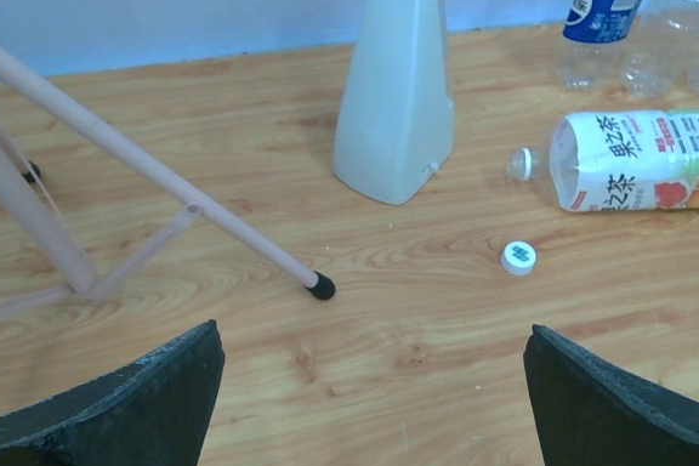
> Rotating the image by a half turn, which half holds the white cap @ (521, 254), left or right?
Left.
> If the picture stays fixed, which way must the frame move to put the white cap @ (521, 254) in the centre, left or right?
Right.
